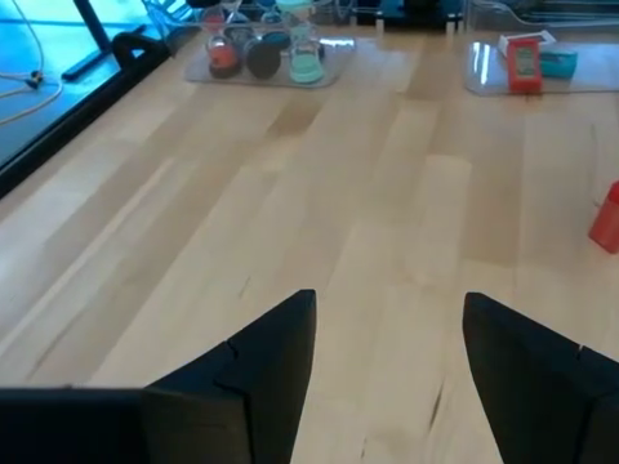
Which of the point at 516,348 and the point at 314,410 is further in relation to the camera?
the point at 314,410

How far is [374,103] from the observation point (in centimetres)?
50.3

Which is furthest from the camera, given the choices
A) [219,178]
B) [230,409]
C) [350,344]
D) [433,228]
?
[219,178]

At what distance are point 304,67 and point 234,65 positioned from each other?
9.9 centimetres

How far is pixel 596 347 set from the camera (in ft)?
0.86

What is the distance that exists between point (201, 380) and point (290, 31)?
529 mm

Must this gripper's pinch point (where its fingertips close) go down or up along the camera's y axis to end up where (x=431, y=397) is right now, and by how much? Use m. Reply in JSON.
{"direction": "down", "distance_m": 0.087}

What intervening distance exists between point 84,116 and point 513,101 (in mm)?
531

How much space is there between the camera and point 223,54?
56.6cm

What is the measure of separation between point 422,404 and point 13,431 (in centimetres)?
26.0

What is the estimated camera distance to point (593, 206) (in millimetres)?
343

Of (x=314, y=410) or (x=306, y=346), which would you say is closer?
(x=306, y=346)

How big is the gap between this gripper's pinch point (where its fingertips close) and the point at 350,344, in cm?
19.8

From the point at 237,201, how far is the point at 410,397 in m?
0.25

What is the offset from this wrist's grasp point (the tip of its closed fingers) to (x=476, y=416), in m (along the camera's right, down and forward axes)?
(0.083, 0.095, 0.141)

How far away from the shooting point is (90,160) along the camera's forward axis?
50.9cm

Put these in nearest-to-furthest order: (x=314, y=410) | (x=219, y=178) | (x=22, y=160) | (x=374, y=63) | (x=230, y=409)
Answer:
1. (x=230, y=409)
2. (x=314, y=410)
3. (x=219, y=178)
4. (x=22, y=160)
5. (x=374, y=63)

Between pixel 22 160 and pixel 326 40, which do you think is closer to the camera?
pixel 22 160

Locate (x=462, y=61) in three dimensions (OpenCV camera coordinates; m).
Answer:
(0.205, -0.229, 0.543)

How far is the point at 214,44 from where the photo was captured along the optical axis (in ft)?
1.84

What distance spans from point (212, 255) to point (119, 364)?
0.11m

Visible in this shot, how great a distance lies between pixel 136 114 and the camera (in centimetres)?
56.7

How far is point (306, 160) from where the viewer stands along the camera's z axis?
17.63 inches

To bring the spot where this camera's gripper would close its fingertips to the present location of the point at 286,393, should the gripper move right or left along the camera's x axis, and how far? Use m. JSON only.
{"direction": "left", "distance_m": 0.025}

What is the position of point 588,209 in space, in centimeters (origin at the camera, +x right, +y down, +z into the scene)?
(24.5, -2.0, 34.3)

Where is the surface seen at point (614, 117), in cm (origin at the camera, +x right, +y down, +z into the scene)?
(32.9, -12.4, 41.8)

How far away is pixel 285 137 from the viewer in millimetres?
483
